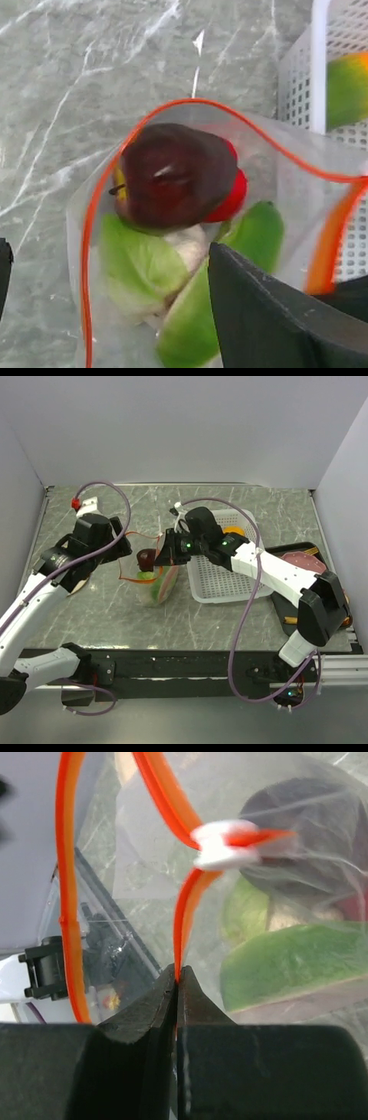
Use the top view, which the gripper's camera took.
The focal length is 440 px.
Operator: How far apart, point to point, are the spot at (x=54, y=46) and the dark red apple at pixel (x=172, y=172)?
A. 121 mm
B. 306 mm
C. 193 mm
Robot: C. 193 mm
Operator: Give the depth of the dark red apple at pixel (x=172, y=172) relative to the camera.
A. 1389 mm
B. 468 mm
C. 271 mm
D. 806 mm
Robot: C. 271 mm
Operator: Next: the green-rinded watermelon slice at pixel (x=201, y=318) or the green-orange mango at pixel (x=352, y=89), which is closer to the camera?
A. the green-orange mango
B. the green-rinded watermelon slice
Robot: B. the green-rinded watermelon slice
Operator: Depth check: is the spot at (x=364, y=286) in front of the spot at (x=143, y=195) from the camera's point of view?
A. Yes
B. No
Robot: A. Yes
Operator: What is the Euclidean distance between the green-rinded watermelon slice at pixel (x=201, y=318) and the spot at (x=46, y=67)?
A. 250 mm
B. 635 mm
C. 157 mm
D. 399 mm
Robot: A. 250 mm
